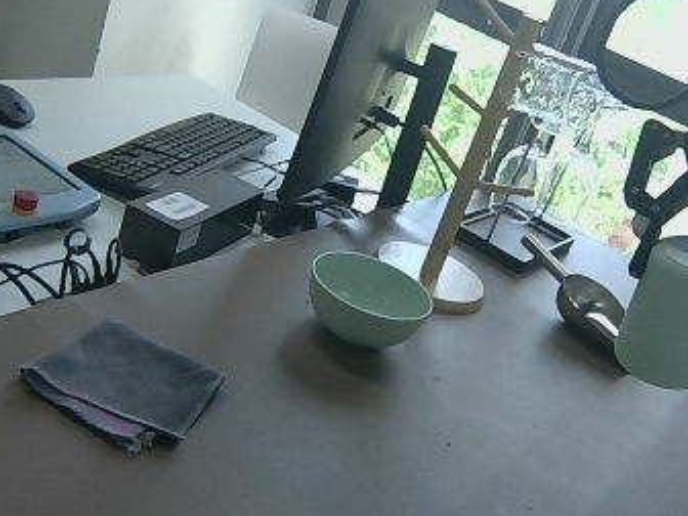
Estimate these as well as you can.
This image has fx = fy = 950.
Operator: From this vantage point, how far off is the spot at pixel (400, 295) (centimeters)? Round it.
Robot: Approximately 103 cm
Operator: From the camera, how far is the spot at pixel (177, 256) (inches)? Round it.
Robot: Approximately 47 in
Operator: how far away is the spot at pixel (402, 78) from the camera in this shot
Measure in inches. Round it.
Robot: Approximately 57 in
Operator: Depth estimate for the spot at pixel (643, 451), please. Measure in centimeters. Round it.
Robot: Approximately 98 cm
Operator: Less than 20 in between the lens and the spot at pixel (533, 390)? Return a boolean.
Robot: False
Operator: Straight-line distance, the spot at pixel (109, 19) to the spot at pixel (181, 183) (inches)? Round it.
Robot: Approximately 55 in
